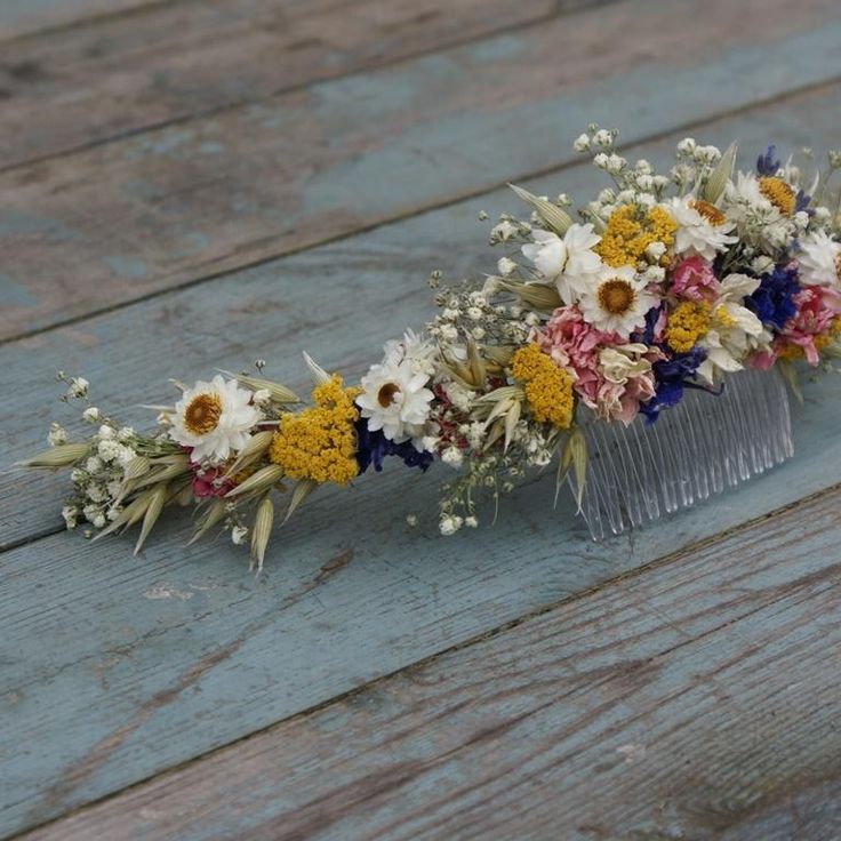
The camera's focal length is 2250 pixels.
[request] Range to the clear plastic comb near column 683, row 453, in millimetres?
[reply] I'd say 648 mm.
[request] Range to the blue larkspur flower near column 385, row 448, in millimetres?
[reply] I'd say 612 mm.
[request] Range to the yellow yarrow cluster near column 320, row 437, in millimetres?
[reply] I'd say 609 mm.
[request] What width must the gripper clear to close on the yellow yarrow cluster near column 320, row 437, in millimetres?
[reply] Maybe 29 mm.
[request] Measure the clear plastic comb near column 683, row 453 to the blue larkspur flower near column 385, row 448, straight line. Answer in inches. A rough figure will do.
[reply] That's roughly 4 in.
